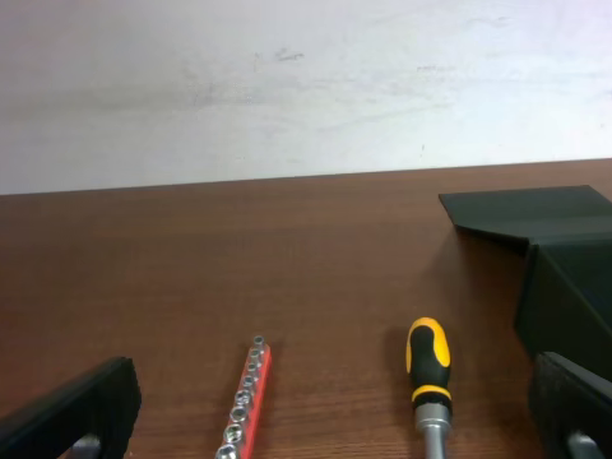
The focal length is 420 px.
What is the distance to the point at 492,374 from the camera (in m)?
0.290

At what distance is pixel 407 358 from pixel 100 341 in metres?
0.253

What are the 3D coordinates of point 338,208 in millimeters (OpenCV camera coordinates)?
(42, -27, 527)

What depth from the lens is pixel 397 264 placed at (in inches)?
16.39

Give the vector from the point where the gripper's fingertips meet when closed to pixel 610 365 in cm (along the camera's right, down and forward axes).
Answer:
(15.9, 4.0, 11.6)

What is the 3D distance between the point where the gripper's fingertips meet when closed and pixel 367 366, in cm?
22.6

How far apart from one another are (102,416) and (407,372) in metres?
0.252

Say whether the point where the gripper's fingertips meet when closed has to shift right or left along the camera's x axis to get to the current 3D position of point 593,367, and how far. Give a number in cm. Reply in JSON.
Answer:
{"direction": "right", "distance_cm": 16.0}

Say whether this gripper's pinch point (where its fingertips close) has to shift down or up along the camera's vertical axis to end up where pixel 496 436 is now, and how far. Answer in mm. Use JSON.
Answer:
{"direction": "down", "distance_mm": 96}

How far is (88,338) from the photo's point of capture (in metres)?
0.361

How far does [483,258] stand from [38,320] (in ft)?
1.398

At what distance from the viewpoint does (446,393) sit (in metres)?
0.256

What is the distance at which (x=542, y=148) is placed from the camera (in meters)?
0.595

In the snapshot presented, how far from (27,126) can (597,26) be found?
77.4cm

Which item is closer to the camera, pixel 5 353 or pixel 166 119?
pixel 5 353

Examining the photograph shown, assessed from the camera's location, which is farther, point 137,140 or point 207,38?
point 137,140

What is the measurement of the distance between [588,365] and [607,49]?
49.6 cm

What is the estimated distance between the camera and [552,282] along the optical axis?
0.265 metres

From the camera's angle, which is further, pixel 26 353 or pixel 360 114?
pixel 360 114

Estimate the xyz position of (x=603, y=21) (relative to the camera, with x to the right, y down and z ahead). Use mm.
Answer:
(386, -271, 505)

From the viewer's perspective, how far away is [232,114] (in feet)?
1.896

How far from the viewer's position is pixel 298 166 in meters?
0.615

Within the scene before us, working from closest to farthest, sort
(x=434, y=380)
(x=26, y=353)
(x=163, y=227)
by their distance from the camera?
(x=434, y=380), (x=26, y=353), (x=163, y=227)

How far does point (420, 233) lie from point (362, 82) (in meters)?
0.229

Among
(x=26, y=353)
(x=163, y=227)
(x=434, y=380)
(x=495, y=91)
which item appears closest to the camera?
(x=434, y=380)

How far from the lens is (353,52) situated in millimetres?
535

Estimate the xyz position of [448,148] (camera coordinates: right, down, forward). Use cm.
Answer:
(21.1, -12.0, 59.8)
